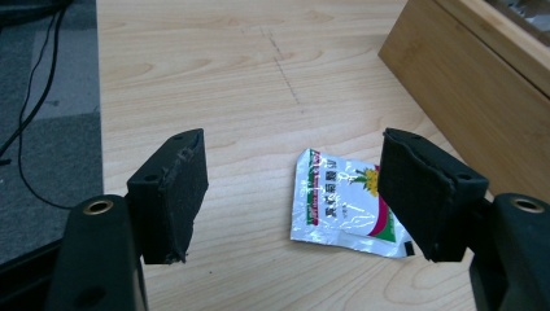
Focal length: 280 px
camera depth of the spot at pixel (x=362, y=152) - 0.23m
measured depth of the spot at pixel (x=65, y=144) - 0.89m
range to the spot at pixel (x=289, y=171) - 0.20m
distance camera to the spot at pixel (x=95, y=95) - 1.00m
the spot at pixel (x=73, y=52) observed depth - 1.10m
depth reading for the spot at pixel (x=309, y=161) - 0.20m
